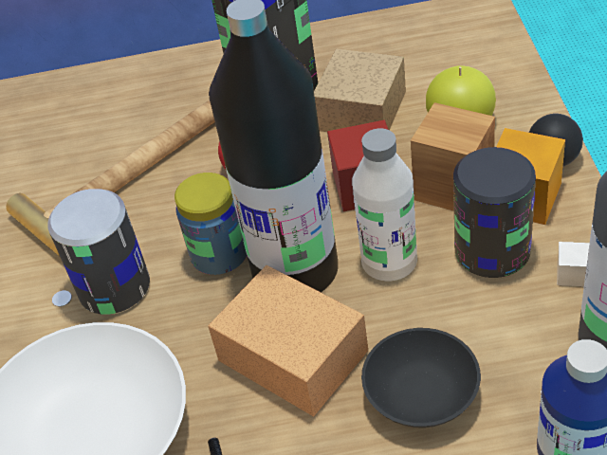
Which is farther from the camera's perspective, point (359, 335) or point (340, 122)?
point (340, 122)

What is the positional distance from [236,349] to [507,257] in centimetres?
26.9

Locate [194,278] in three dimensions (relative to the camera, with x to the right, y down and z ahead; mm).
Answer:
(-110, 51, 1025)

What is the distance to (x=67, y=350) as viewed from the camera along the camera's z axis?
3.110 feet

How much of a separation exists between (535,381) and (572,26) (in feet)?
6.507

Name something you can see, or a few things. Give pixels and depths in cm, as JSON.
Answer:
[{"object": "box", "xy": [289, 338], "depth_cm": 88.9}, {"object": "bowl", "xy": [421, 377], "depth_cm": 90.6}, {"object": "can", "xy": [100, 250], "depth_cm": 93.6}, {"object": "block", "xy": [445, 150], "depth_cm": 98.9}]

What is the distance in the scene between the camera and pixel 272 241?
928 mm

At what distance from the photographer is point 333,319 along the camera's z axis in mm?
898

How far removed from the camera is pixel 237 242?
100.2cm

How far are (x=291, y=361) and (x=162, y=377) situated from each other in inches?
5.03

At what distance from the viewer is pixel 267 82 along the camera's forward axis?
812mm

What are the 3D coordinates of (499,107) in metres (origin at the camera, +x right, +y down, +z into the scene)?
(0.222, -0.136, 1.147)

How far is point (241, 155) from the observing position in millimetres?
857

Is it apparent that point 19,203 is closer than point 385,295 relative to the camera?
No

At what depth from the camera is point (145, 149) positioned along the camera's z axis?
1.132 metres

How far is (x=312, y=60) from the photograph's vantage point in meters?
1.146

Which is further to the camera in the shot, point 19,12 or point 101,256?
point 19,12

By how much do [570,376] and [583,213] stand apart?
0.303m
